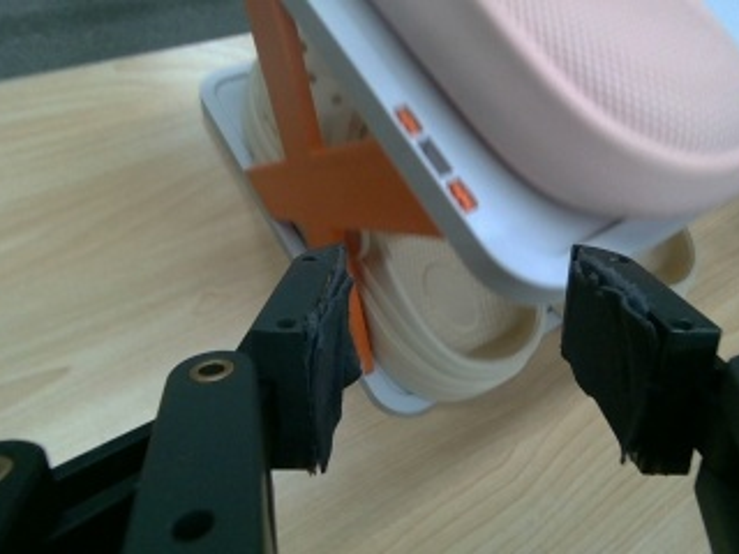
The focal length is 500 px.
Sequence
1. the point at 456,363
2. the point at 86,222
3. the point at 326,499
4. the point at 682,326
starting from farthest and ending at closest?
1. the point at 86,222
2. the point at 326,499
3. the point at 456,363
4. the point at 682,326

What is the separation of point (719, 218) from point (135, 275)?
0.420 m

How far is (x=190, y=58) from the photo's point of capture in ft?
1.182

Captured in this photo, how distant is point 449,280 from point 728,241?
259 mm

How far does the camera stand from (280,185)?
10.08 inches

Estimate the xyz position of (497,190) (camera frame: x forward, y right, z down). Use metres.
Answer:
(0.133, 0.035, -0.023)

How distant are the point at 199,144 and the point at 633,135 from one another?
0.911 feet

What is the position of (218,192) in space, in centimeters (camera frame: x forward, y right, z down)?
(31.7, -9.2, -5.2)

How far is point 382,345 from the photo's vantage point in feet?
0.826

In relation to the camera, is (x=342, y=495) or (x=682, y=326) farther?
(x=342, y=495)

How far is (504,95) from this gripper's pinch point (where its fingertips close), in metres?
0.054

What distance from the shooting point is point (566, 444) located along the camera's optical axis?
279 millimetres

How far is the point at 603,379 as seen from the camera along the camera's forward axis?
3.37 inches

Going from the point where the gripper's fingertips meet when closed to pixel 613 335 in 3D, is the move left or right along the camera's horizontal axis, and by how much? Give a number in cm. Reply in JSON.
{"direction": "right", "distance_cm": 2.3}

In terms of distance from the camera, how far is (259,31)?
0.193 meters

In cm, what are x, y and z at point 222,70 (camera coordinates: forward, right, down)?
(34.6, -9.8, -13.9)

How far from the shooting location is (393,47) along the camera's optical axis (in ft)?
0.485

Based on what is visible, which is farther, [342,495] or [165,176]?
[165,176]

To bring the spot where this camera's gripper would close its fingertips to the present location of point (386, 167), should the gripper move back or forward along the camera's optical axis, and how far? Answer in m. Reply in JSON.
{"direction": "forward", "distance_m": 0.049}

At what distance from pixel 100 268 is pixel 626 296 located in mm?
278

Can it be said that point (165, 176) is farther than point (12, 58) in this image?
No

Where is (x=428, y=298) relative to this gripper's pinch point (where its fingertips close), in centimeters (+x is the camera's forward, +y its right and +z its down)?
(15.1, 1.2, 0.9)

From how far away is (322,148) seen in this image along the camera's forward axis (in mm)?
197

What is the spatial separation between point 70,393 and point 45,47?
47.44 inches

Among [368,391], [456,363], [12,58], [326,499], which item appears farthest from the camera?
[12,58]

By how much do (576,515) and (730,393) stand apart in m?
0.236

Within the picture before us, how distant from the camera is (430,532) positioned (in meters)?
0.249
